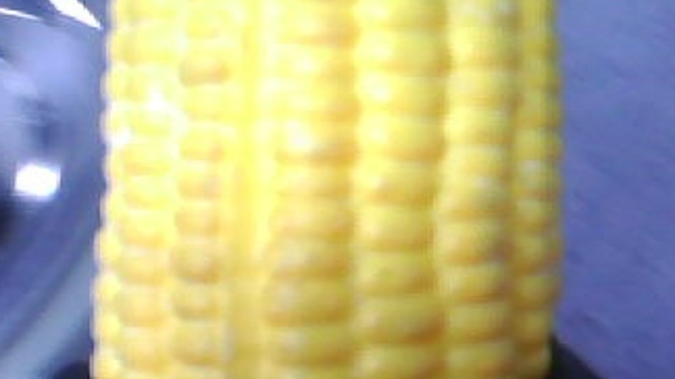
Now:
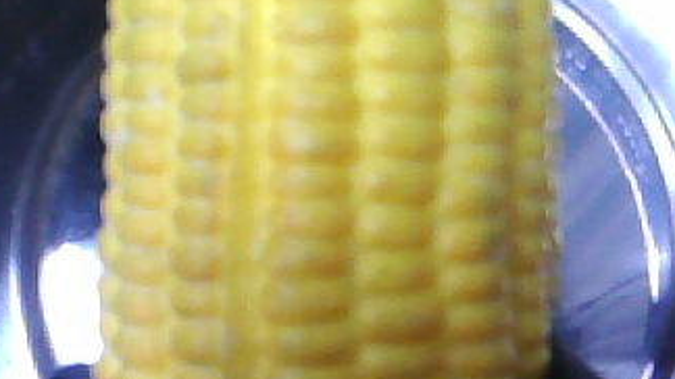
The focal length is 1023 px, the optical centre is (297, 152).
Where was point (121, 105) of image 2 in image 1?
moved
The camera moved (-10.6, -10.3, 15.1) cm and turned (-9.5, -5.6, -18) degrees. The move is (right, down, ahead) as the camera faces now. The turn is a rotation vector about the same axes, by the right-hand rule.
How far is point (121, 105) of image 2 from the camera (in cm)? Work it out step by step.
Same point in image 1: it moved, so can't triangulate
Estimated depth ~ 9.2 cm
